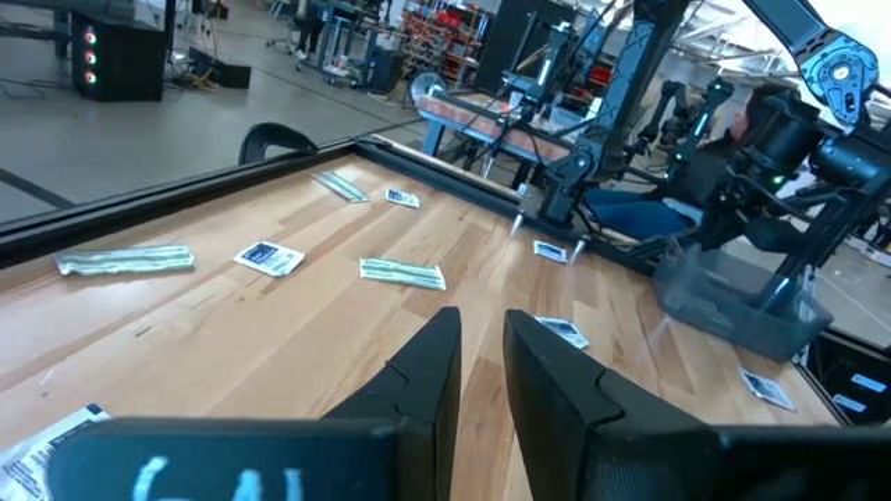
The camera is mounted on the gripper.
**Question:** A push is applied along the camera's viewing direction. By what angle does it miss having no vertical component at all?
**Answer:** 24°

